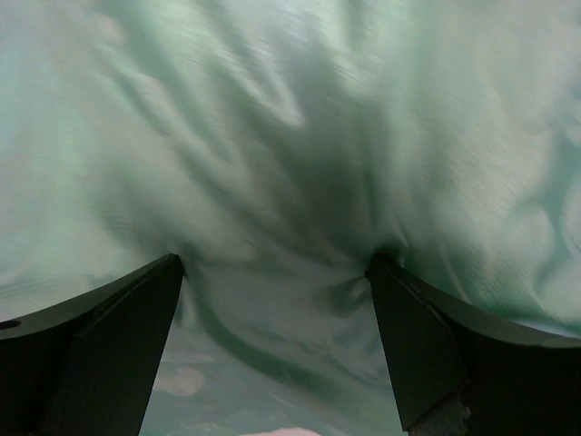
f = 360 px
Can you estimate how far the point at <496, 292> is from the point at <438, 341>? (Unit: inches) Format: JSON
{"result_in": 2.6}

What's the z-distance of the point at <497, 113> from the camera? (Unit: inches) Format: JSON
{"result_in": 4.6}

Tell which is farther away: the point at <24, 312> or the point at <496, 292>. Format: JSON
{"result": "point at <24, 312>"}

How far away does the point at <188, 255> sit from the point where this was shot? (Unit: inches) Format: JSON
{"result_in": 5.7}

